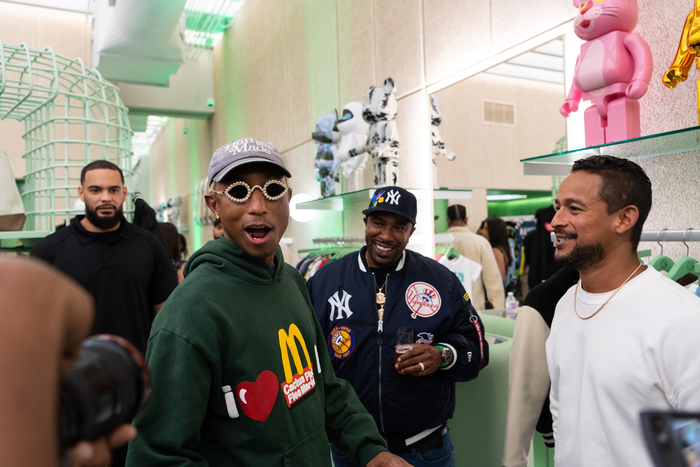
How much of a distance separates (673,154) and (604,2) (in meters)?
0.60

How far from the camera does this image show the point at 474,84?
266 cm

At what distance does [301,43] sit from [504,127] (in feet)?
9.95

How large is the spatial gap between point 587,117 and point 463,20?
133cm

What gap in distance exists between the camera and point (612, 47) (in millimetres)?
1538

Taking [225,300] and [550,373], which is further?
[550,373]

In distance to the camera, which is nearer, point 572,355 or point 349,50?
point 572,355

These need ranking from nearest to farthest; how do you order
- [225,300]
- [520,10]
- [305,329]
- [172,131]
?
[225,300], [305,329], [520,10], [172,131]

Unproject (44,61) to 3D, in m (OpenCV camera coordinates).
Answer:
(-4.03, -2.26, 5.97)

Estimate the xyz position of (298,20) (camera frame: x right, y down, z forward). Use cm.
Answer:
(-55, -228, 485)

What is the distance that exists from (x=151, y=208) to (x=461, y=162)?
87.6 inches

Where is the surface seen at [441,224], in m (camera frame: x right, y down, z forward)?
(0.60, -0.06, 2.97)

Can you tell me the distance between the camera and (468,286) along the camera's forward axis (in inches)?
108

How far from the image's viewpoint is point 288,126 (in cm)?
516

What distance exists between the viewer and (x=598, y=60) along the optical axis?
156cm

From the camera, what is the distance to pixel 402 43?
3.23m

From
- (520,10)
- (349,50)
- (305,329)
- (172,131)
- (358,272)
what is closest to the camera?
(305,329)

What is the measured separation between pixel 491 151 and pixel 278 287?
6.12ft

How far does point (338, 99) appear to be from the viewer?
4125mm

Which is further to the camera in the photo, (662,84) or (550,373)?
(662,84)

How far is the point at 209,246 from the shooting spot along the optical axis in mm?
1142

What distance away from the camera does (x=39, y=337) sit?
304mm

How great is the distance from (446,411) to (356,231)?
224cm
